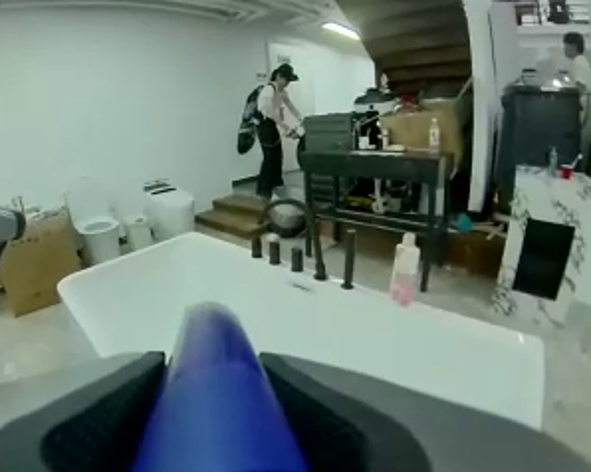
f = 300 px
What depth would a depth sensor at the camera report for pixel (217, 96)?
3.34 metres.

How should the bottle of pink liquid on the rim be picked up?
Grip it gently around the body and keep it upright so that it neither spills nor falls.

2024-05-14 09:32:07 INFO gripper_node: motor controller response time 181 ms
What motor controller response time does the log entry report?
The log entry reports a motor controller response time of 181 ms.

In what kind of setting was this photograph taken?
An indoor room with bathroom fixtures

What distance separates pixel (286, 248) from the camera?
2.70 metres.

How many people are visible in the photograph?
Two people are visible.

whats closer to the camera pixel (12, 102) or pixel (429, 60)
Pixel (12, 102).

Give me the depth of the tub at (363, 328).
0.93 metres.

